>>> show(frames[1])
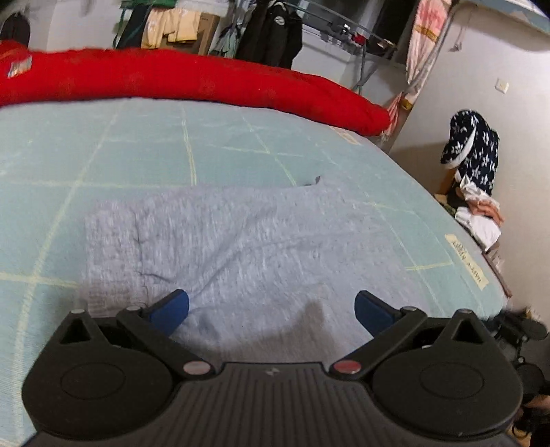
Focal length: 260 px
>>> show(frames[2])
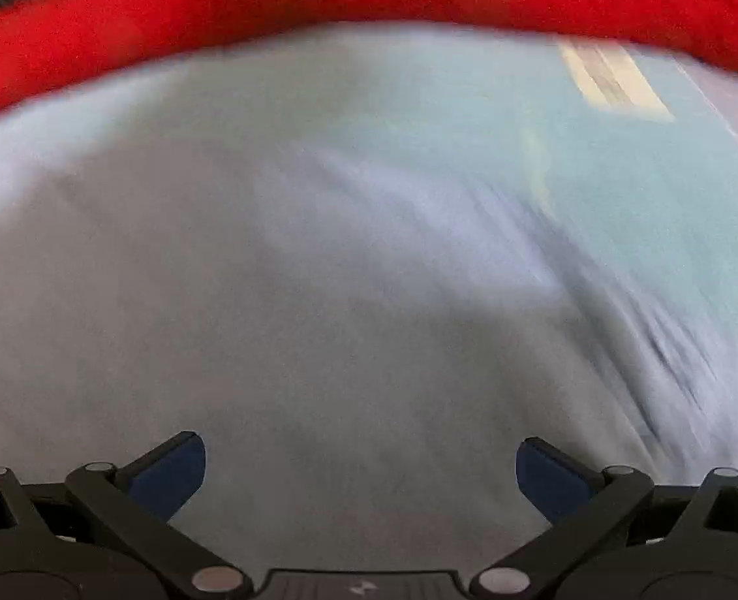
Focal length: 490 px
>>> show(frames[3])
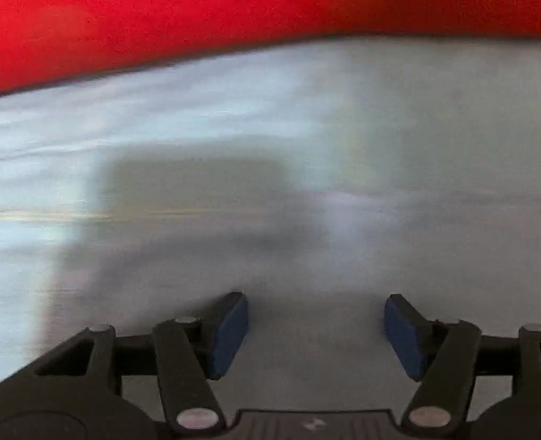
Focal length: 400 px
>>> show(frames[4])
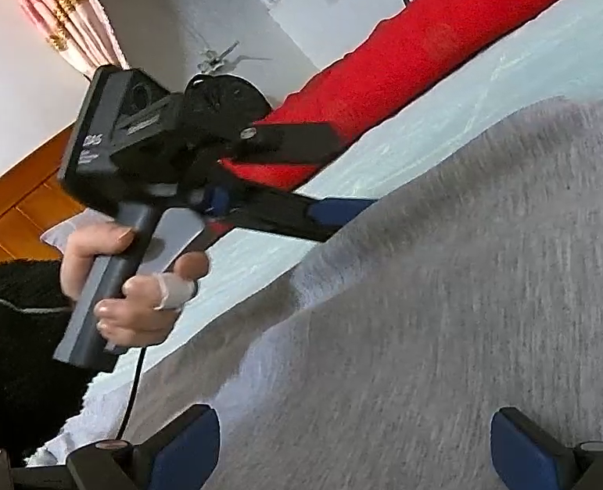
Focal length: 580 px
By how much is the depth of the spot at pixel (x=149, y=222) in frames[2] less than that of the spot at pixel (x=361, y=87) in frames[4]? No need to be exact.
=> 59cm
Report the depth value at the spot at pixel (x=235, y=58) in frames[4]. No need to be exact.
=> 253cm
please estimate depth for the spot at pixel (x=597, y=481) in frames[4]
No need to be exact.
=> 7cm
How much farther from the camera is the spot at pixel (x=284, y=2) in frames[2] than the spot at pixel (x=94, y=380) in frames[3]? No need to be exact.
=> 33cm
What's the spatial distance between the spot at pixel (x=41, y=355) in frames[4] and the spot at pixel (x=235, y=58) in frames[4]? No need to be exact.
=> 235cm
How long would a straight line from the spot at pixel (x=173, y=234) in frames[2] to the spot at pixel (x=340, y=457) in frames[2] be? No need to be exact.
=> 17cm
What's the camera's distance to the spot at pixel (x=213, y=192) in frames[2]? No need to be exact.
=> 28cm
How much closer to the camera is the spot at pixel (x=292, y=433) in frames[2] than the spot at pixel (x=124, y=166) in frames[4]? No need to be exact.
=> 13cm
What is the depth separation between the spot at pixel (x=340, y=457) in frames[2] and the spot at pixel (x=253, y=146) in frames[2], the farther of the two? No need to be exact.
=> 14cm
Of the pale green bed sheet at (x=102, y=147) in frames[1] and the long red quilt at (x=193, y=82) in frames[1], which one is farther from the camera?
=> The long red quilt
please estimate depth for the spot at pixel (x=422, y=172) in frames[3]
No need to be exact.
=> 17cm
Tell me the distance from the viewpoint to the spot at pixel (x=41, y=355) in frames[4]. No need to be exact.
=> 37cm
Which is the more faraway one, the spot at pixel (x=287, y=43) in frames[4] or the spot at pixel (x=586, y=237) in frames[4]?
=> The spot at pixel (x=287, y=43) in frames[4]
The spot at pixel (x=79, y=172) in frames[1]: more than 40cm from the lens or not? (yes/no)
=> No
